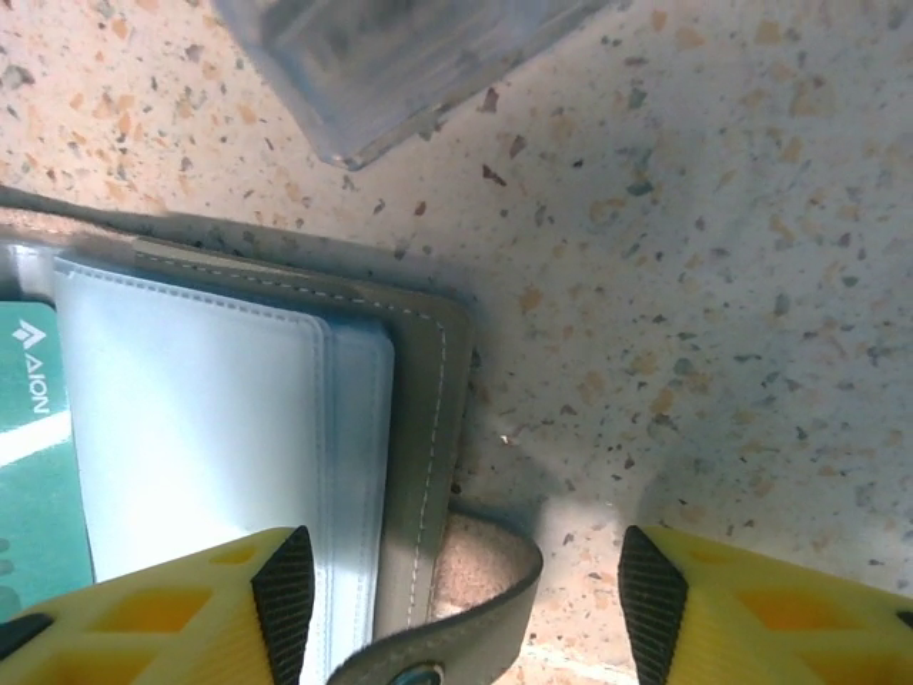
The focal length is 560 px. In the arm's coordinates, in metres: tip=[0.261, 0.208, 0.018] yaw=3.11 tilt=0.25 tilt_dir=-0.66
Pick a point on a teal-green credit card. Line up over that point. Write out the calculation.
Teal-green credit card: pixel (46, 562)
Going straight down, the gripper lands at: (466, 555)
Gap right in the picture ~ -0.091 m
Gap up in the picture ~ -0.016 m
Picture right, in the arm's axes = (cos(yaw), sin(yaw)) = (cos(3.11), sin(3.11)) = (-1.000, 0.032)
Picture up, in the arm's axes = (-sin(yaw), cos(yaw)) = (-0.032, -1.000)
Move = gap right * picture right + gap up * picture up = -0.091 * (-1.000, 0.032) + (-0.016) * (-0.032, -1.000) = (0.092, 0.013) m
Goal = tip + move = (0.261, 0.208) + (0.092, 0.013) = (0.353, 0.221) m
Distance to move = sqrt(0.092**2 + 0.013**2) = 0.093 m
Lined up to begin with (within 0.02 m)? 0.093 >= 0.02, so no
